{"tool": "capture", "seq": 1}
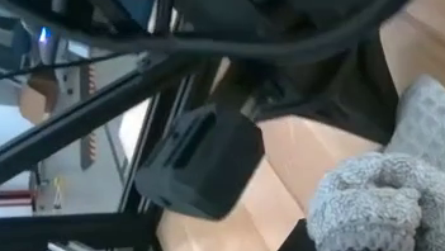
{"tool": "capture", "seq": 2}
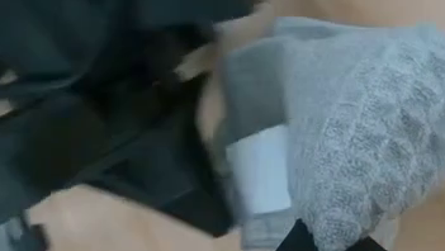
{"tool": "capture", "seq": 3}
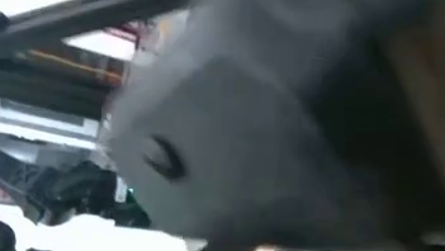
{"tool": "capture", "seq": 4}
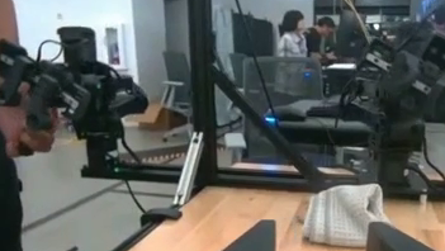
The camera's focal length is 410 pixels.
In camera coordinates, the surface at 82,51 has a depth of 84.2 centimeters.
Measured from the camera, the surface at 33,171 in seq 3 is 58.4 centimeters away.
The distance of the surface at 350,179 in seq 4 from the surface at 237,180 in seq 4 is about 22.2 centimeters.
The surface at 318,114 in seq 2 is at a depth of 10.6 centimeters.
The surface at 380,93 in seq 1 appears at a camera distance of 18.0 centimeters.
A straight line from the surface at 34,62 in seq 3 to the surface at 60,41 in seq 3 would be 6.2 centimeters long.
